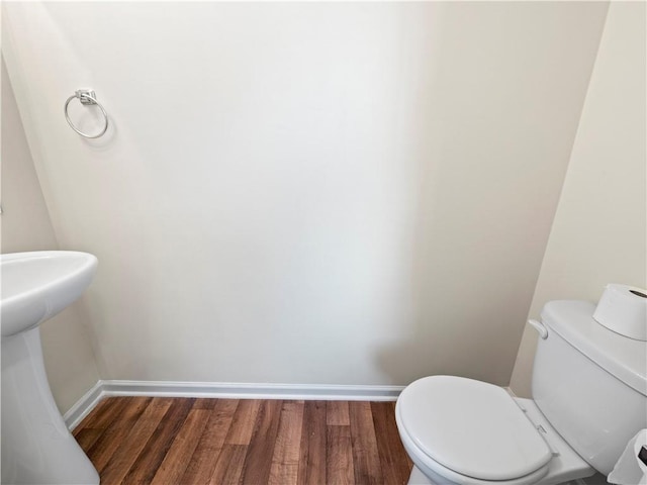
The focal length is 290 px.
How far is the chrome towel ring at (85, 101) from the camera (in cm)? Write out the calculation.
Edge pixels: (86, 89), (86, 139)
True size ~ 18.6 cm
Size in the image = 139 - 89 = 50 px
Distance from the camera = focal length * true size / size in the image = 290 * 18.6 / 50 = 107.9 cm
